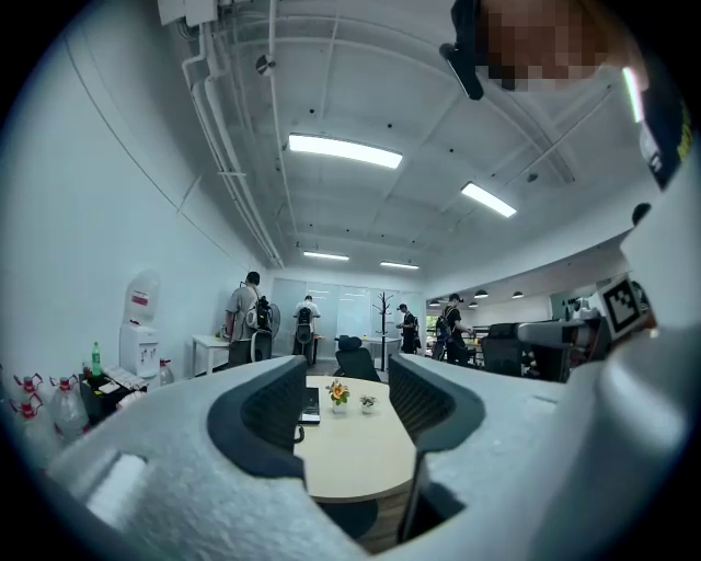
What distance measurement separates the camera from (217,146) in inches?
47.37

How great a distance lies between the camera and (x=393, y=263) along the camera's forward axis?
469.6cm

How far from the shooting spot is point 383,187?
121.87 inches

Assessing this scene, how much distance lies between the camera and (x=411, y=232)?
15.186 feet

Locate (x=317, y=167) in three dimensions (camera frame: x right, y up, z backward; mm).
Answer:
(-601, 1992, -2651)

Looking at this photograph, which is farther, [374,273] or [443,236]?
[374,273]

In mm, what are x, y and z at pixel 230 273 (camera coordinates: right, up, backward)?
(-2290, 66, -2768)

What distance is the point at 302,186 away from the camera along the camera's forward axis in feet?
10.244

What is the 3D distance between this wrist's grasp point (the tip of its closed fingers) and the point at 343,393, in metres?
0.692

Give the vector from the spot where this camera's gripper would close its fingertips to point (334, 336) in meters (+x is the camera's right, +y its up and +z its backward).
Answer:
(-0.496, -1.822, -4.852)

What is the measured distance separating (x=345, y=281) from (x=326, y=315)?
4.244 ft

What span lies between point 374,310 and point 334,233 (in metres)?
2.813

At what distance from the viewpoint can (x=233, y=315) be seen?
175.3cm

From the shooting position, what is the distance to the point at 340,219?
4254 mm

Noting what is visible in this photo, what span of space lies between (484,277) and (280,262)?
5.656m

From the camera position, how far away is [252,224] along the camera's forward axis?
2.659 meters

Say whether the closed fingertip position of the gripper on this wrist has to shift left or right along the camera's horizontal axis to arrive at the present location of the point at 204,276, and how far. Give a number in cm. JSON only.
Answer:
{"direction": "left", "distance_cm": 217.9}

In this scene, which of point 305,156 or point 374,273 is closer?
point 305,156

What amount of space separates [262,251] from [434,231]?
196.20 inches

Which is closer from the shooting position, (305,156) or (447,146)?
(447,146)

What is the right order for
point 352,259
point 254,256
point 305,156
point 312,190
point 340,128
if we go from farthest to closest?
point 352,259 → point 254,256 → point 312,190 → point 305,156 → point 340,128

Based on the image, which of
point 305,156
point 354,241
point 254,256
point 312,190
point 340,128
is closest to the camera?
point 340,128

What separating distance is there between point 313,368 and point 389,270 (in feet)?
13.617

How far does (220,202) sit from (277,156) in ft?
4.023

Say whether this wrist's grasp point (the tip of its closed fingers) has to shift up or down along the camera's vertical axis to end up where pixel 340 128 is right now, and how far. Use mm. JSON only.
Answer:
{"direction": "up", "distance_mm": 2150}

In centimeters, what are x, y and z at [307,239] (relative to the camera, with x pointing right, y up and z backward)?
(-134.5, 117.1, -501.0)

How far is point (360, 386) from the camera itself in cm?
101.2
